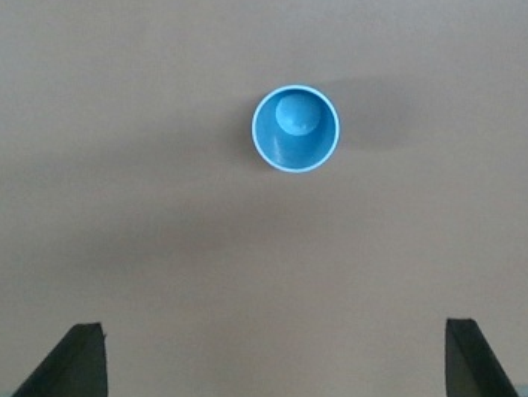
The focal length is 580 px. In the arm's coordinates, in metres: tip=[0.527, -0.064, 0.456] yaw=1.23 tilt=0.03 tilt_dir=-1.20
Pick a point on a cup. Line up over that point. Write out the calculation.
Cup: pixel (296, 129)
Spot straight below the gripper: (310, 118)
Error right in the image ≈ -0.015 m
Error up in the image ≈ -0.012 m
Image right, in the arm's axes = (cos(yaw), sin(yaw)) = (cos(1.23), sin(1.23)) = (0.334, 0.942)
Image up, in the arm's axes = (-sin(yaw), cos(yaw)) = (-0.942, 0.334)
Move = error right × image right + error up × image up = -0.015 × (0.334, 0.942) + (-0.012) × (-0.942, 0.334) = (0.006, -0.018) m
Target = tip + move = (0.527, -0.064) + (0.006, -0.018) = (0.533, -0.082) m
Length of the move = √(0.006² + (-0.018)²) = 0.019 m
Lined up to begin with (within 0.02 m)? 0.019 < 0.02, so yes
